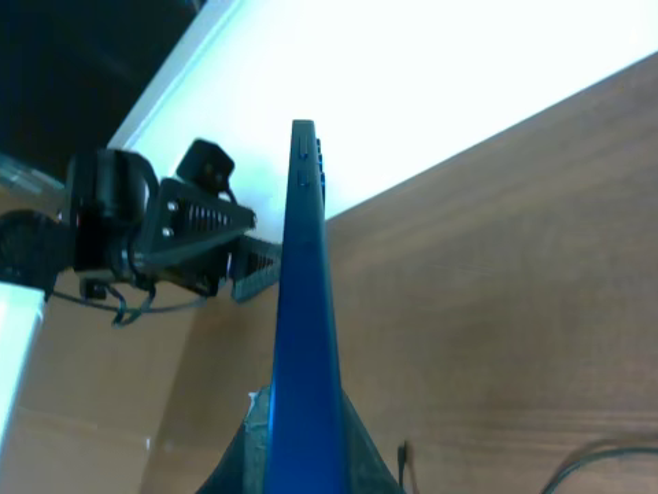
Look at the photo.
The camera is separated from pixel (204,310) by one hundred twelve centimetres.
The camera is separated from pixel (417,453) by fifty centimetres.
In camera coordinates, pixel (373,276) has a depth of sixty-nine centimetres.
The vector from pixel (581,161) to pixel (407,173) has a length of twenty-eight centimetres.
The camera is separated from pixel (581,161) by fifty-two centimetres.
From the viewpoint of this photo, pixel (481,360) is forty-nine centimetres away.
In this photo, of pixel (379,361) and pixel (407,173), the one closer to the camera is pixel (379,361).
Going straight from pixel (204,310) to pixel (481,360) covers seventy-nine centimetres.
